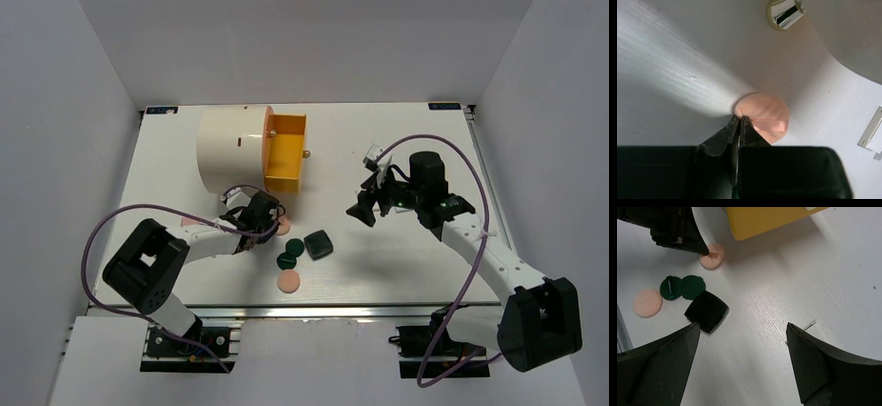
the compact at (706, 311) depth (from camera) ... 30.5cm
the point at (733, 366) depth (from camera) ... 29.7cm
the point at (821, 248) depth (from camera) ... 35.5cm
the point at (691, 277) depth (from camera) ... 33.6cm
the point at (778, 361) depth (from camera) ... 29.8cm
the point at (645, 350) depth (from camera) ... 8.4cm
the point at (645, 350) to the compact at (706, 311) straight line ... 22.3cm
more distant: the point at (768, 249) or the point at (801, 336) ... The point at (768, 249)
